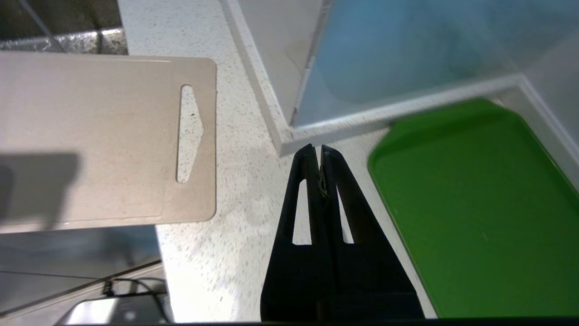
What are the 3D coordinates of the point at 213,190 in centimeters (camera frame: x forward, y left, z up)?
(37.3, 9.6, -3.5)

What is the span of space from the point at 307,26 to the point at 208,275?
0.919ft

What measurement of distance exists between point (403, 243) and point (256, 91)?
29.1 centimetres

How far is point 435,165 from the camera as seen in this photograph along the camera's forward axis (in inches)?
16.95

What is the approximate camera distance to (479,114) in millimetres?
453

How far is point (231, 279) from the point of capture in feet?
1.088

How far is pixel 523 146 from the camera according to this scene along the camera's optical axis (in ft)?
1.451

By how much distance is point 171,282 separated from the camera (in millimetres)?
323

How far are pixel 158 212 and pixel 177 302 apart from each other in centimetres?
10.5

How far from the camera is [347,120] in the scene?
402 millimetres

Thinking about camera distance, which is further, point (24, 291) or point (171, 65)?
point (24, 291)

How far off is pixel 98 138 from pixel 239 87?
0.202 m

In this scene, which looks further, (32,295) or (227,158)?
(32,295)

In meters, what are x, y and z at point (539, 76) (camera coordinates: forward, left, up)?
(0.458, -0.401, 0.138)

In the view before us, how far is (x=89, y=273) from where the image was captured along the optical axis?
879 millimetres

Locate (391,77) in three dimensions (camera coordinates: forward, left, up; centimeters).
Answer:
(34.4, -12.1, 10.1)

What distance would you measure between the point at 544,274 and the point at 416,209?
162 mm

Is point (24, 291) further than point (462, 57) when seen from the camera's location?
Yes

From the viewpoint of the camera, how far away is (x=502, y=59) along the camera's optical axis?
0.406 meters

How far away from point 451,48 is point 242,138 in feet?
0.921

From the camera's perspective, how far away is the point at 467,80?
0.433m
